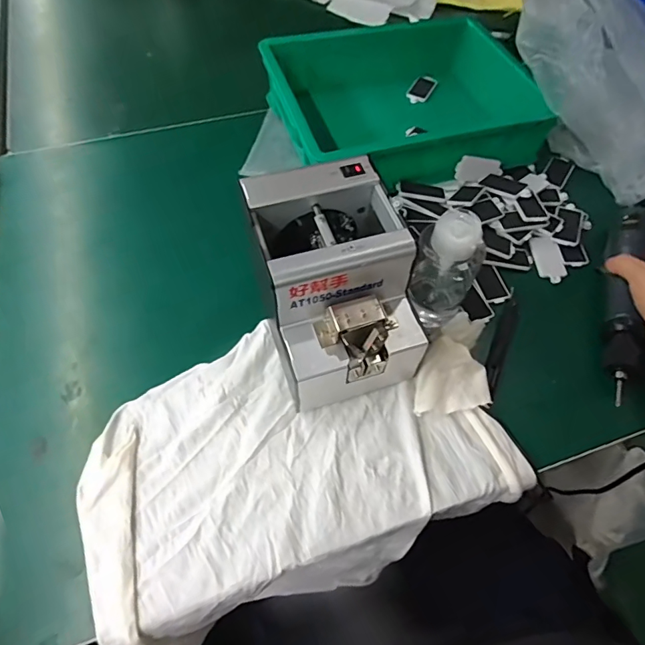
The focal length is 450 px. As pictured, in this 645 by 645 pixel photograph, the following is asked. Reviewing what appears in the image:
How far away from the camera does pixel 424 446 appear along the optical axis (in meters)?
0.426

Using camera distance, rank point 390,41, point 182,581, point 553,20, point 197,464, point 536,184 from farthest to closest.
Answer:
1. point 390,41
2. point 536,184
3. point 553,20
4. point 197,464
5. point 182,581

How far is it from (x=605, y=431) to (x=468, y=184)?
1.086ft

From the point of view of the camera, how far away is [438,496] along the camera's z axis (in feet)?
1.328

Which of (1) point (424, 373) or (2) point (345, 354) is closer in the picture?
(2) point (345, 354)

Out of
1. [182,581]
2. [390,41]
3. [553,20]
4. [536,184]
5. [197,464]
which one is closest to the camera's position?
[182,581]

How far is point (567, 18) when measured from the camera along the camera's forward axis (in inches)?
18.95

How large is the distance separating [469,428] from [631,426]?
15.9 centimetres

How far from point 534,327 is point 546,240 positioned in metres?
0.124

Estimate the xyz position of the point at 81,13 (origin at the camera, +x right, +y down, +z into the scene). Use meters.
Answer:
(-0.507, -0.652, 0.958)

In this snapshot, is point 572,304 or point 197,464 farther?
point 572,304

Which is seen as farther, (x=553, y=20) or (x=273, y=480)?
(x=553, y=20)

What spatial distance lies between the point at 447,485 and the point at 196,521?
8.93 inches

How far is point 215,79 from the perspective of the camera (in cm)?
71.7

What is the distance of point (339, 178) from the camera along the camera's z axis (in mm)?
406

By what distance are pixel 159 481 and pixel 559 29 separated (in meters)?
0.622

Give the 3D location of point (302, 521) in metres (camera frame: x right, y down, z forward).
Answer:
(-0.017, 0.174, 0.389)

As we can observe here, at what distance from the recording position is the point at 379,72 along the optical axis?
0.702 m

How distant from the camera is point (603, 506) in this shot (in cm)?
82.4

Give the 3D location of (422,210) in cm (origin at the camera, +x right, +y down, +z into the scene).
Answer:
(12.0, -13.4, 53.8)

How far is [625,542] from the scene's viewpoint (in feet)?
2.635

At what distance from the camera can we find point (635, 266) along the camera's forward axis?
1.509ft

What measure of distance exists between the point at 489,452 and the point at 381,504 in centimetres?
11.3
